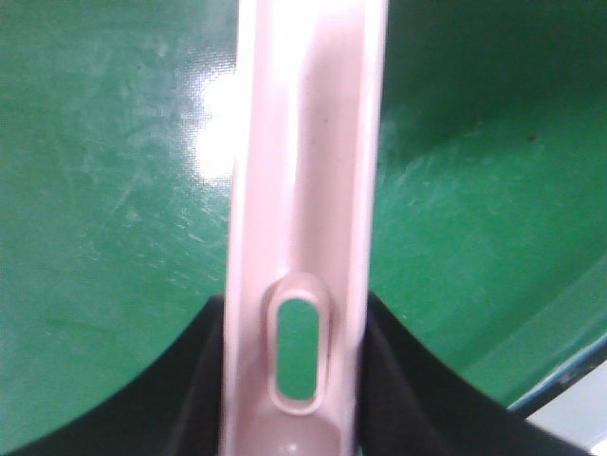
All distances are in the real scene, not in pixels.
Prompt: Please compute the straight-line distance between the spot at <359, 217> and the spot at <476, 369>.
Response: 17.4 cm.

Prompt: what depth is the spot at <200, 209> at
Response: 22.8 cm.

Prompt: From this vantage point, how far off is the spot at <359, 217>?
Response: 10.5 cm.

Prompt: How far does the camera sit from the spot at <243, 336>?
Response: 9.3 cm.

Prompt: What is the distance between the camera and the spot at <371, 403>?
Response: 7.1 cm.

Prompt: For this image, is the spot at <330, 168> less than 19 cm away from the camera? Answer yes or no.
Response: Yes.

